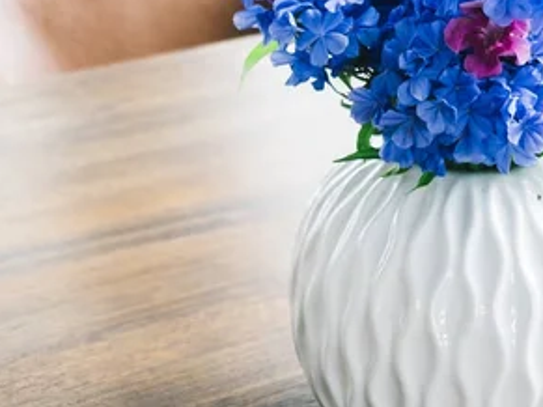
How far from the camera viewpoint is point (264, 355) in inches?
29.9

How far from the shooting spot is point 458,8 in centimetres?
52

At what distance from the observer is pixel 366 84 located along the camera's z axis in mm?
567

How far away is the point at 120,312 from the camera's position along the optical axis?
0.82 m

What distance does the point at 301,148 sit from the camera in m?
1.07

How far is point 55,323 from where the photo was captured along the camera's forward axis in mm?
814

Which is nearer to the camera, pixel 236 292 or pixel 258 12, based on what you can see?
pixel 258 12

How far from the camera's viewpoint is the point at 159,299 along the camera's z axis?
2.74 feet

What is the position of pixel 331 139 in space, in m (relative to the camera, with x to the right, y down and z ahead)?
(0.05, -0.06, 1.08)

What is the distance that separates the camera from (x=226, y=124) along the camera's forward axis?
3.73 ft

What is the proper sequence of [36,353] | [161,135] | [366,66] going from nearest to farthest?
[366,66]
[36,353]
[161,135]

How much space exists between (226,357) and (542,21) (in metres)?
0.33

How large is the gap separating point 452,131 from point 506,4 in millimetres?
60

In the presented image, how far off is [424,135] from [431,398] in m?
0.13

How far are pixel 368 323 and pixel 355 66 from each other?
4.7 inches

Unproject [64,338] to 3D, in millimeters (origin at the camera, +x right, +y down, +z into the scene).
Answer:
(-132, 86, 796)

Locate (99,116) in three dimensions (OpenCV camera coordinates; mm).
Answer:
(-163, -82, 1176)

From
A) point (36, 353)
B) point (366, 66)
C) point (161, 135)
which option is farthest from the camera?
point (161, 135)

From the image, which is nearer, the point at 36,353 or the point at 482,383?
the point at 482,383

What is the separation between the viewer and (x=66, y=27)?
1451mm

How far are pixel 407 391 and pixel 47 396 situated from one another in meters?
0.25

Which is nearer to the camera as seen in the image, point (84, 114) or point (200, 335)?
point (200, 335)

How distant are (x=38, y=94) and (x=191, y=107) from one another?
0.16m
